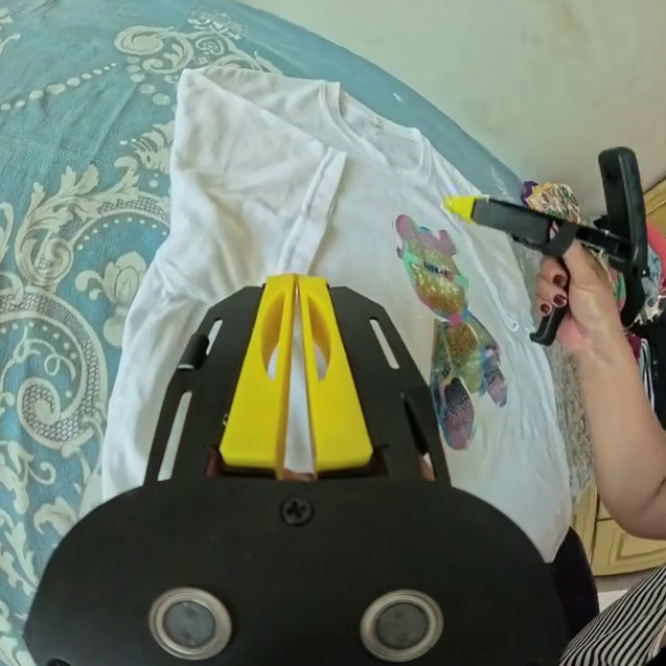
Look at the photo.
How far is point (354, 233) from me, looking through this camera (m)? I'd say 0.340 m.
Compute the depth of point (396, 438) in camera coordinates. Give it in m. 0.071 m or so.
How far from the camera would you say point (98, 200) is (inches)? About 7.1 in from the camera.
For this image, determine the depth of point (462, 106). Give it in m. Estimated at 0.790 m.
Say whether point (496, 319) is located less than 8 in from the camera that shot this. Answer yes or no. no
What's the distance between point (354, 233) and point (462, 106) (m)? About 0.915 m apart.
